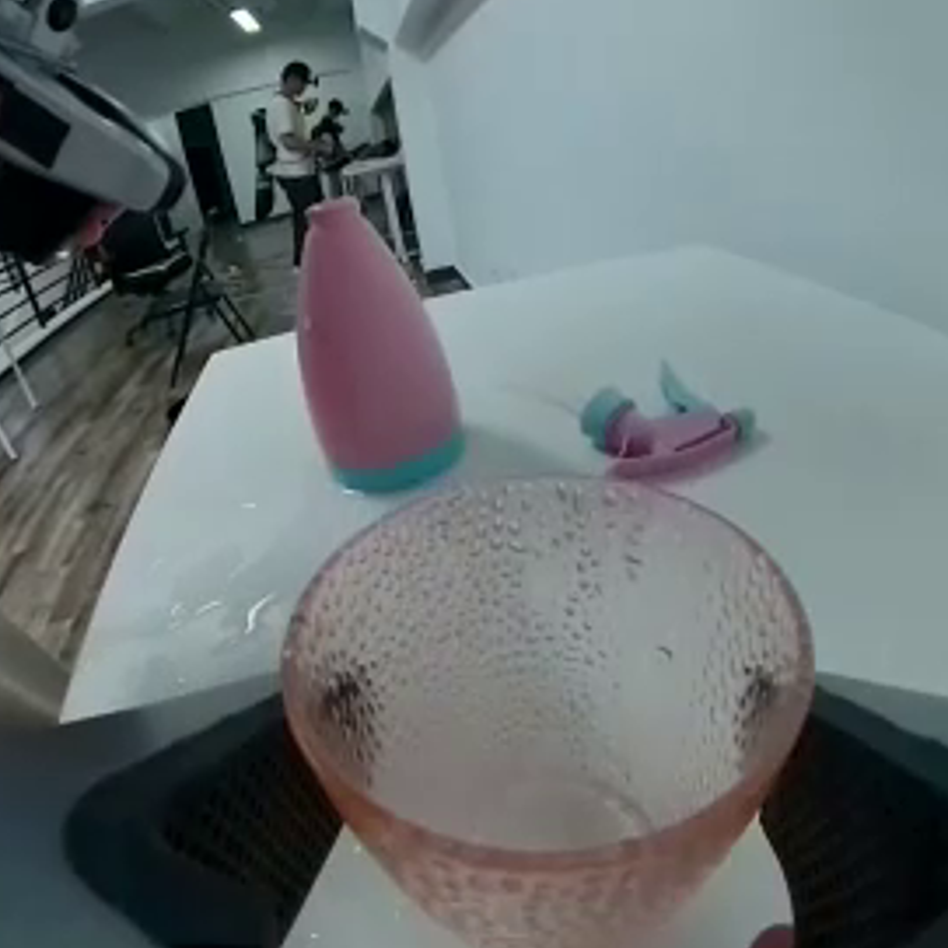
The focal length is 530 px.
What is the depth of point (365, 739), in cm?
8.5
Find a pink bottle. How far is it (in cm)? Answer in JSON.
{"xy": [372, 369], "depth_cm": 25.8}
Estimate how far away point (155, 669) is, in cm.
19.2
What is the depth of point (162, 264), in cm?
301.0
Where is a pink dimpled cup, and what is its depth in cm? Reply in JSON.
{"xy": [543, 690], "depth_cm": 10.6}
